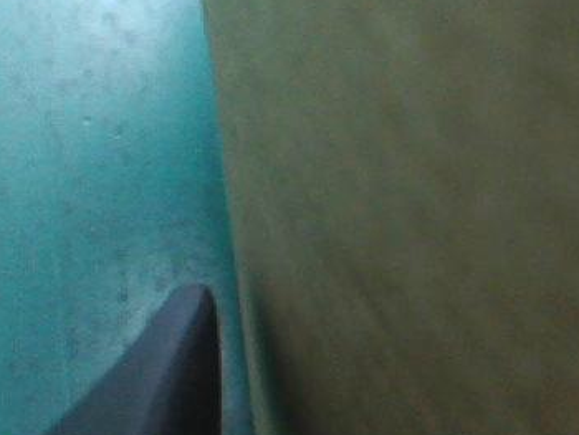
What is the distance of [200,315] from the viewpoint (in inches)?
4.17

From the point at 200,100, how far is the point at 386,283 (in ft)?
0.583

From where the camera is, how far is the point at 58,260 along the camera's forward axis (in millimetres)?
240

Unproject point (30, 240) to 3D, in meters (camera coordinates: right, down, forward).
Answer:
(-0.074, 0.006, 0.237)

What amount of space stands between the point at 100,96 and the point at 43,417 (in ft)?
0.309

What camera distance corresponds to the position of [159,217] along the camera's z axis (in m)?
0.243

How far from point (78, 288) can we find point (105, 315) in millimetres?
11

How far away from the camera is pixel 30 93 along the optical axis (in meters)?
0.230

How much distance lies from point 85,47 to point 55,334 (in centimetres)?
8.4

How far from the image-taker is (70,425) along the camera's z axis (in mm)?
83

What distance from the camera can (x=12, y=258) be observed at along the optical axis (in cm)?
23.7

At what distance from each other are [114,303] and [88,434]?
0.548 feet

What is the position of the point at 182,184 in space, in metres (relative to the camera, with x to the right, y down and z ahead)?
(-0.032, -0.010, 0.243)

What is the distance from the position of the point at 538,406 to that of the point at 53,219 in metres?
0.201

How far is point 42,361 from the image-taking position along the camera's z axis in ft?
0.798

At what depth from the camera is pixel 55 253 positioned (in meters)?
0.239

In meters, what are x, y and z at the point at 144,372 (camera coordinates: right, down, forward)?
(-0.016, 0.017, 0.092)

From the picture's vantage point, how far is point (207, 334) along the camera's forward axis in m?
0.105
